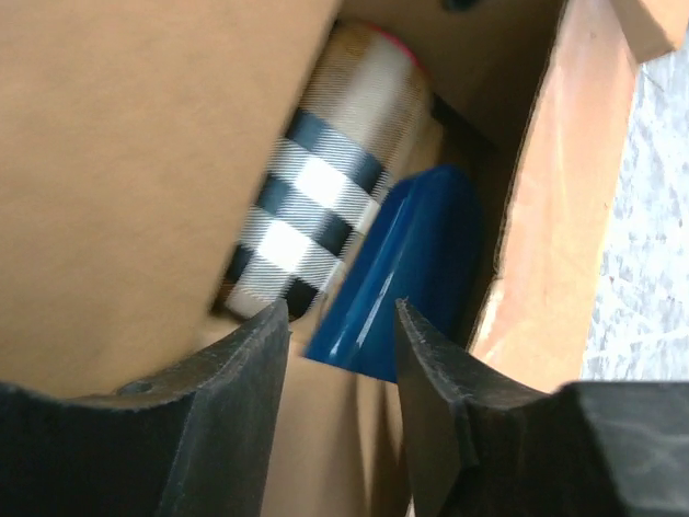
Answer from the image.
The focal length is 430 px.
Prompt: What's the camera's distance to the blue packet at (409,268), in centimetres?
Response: Close to 21.6 cm.

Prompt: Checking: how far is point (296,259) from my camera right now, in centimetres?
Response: About 19.2 cm from the camera.

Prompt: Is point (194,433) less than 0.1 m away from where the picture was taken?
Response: yes

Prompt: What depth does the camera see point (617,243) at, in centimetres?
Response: About 40.7 cm from the camera.

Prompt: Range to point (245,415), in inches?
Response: Estimated at 3.9 in.

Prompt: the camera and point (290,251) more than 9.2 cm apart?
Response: yes

